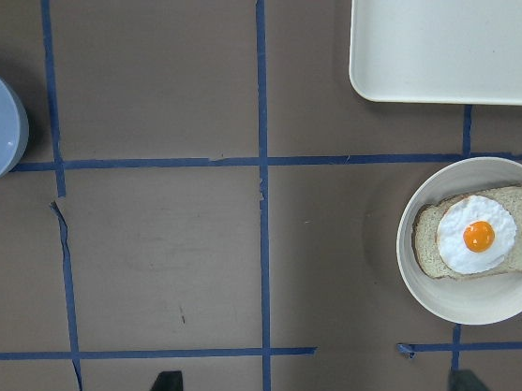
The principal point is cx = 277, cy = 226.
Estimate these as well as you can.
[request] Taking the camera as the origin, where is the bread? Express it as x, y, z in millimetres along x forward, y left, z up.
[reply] 504, -272, 34
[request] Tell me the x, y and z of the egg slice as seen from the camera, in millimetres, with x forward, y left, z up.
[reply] 497, -227, -8
